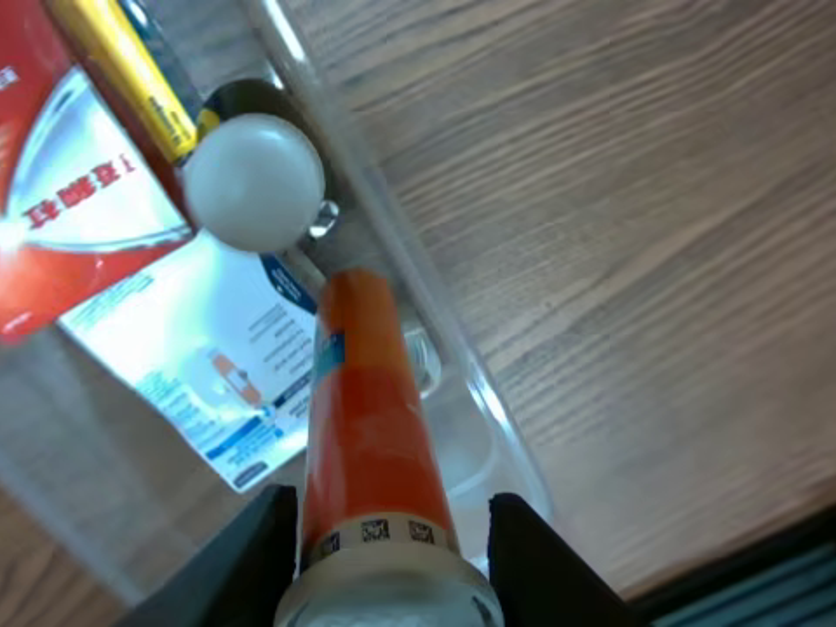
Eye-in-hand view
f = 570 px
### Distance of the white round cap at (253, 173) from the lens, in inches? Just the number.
4.7

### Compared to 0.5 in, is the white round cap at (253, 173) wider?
yes

